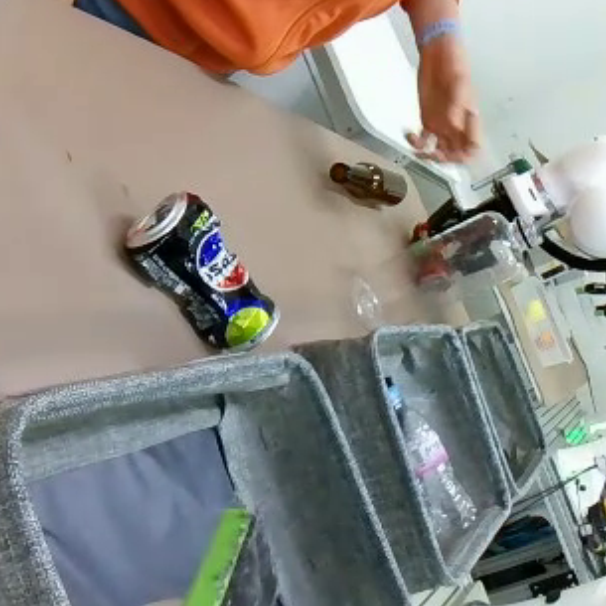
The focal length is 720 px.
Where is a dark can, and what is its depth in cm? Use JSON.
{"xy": [177, 249], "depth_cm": 51.0}
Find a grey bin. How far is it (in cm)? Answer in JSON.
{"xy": [293, 467], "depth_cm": 52.9}
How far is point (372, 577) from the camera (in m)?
0.51
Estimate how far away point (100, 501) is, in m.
0.39
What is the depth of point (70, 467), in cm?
37.9
